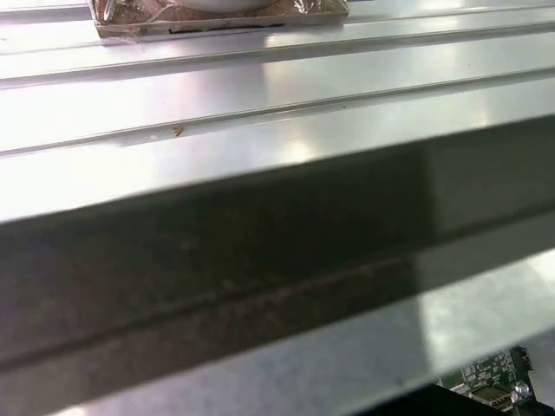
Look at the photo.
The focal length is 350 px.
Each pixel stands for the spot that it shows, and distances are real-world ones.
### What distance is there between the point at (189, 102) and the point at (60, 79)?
The point at (60, 79) lies at a distance from the point at (189, 102) of about 0.070 m.

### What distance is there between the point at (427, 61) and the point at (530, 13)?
The point at (530, 13) lies at a distance from the point at (427, 61) of about 0.112 m.

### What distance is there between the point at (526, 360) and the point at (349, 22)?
The point at (349, 22) lies at a distance from the point at (526, 360) of about 0.244 m.

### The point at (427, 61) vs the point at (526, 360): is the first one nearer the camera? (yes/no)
No

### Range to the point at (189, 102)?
The distance from the camera to the point at (189, 102) is 0.206 m.

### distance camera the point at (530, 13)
The point at (530, 13) sits 0.277 m from the camera.

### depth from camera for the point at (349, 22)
The depth of the point at (349, 22) is 0.238 m.

